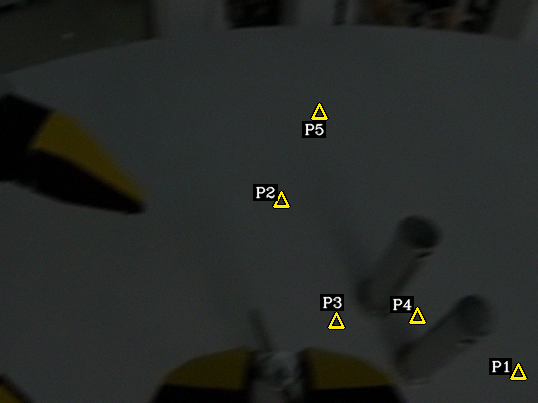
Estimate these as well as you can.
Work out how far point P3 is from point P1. 12.2 centimetres
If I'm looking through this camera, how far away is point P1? 16.0 centimetres
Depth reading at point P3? 18.5 centimetres
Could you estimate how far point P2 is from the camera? 24.1 centimetres
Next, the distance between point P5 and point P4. 20.0 centimetres
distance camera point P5 31.7 centimetres
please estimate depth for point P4 18.8 centimetres
